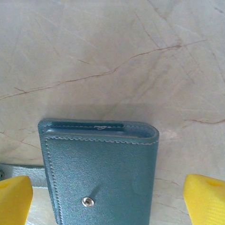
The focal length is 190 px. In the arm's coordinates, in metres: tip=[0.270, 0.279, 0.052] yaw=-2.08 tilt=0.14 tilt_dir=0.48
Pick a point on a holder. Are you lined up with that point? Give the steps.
Holder: at (102, 171)
Where the gripper would land: (110, 160)
Error right in the image ≈ -0.005 m
Error up in the image ≈ -0.009 m
Image right, in the arm's axes = (cos(yaw), sin(yaw)) = (cos(-2.08), sin(-2.08)) = (-0.487, -0.873)
Image up, in the arm's axes = (-sin(yaw), cos(yaw)) = (0.873, -0.487)
Move = error right × image right + error up × image up = -0.005 × (-0.487, -0.873) + (-0.009) × (0.873, -0.487) = (-0.005, 0.009) m
Target = tip + move = (0.270, 0.279) + (-0.005, 0.009) = (0.265, 0.288) m
Distance to move = √((-0.005)² + 0.009²) = 0.010 m
Lined up (within 0.02 m)? 0.010 < 0.02, so yes
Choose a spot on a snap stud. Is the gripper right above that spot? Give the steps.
Snap stud: at (88, 202)
Where the gripper would land: (110, 160)
Error right in the image ≈ -0.016 m
Error up in the image ≈ -0.037 m
Image right, in the arm's axes = (cos(yaw), sin(yaw)) = (cos(-2.08), sin(-2.08)) = (-0.487, -0.873)
Image up, in the arm's axes = (-sin(yaw), cos(yaw)) = (0.873, -0.487)
Move = error right × image right + error up × image up = -0.016 × (-0.487, -0.873) + (-0.037) × (0.873, -0.487) = (-0.025, 0.032) m
Target = tip + move = (0.270, 0.279) + (-0.025, 0.032) = (0.245, 0.311) m
Distance to move = √((-0.025)² + 0.032²) = 0.041 m
Lined up (within 0.02 m)? 0.041 ≥ 0.02, so no
